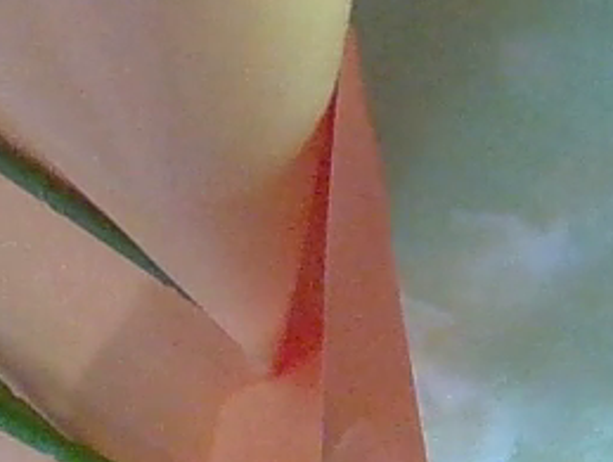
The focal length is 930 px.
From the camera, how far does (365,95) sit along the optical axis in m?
0.121

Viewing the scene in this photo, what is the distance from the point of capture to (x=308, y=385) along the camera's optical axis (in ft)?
0.505

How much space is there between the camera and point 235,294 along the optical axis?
0.155 metres

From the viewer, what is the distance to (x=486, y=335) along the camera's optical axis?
143 mm

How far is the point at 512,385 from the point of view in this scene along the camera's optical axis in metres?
0.149

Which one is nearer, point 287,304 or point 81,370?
point 287,304

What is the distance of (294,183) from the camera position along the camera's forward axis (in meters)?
0.133

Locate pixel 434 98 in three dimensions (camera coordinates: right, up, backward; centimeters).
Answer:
(1.6, 1.7, -11.8)

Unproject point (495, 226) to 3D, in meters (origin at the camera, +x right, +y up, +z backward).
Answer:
(0.026, 0.001, -0.129)

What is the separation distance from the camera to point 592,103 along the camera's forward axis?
0.110m

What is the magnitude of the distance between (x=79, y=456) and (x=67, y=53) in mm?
111

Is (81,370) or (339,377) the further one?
(81,370)

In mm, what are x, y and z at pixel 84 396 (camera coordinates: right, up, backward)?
(-48, -36, -200)

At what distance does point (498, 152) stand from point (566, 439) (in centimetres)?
5.8

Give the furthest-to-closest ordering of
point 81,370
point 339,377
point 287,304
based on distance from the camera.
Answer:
point 81,370 → point 287,304 → point 339,377

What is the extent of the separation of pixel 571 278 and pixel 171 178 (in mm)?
61

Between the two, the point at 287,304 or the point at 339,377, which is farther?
the point at 287,304

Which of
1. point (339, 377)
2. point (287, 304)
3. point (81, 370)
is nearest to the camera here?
point (339, 377)

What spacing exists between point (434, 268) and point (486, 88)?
0.033 m

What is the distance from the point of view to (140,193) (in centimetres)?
14.9

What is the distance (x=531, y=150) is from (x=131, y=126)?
0.060 metres

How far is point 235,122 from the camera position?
0.426 ft

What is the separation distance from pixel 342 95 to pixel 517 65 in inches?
0.88
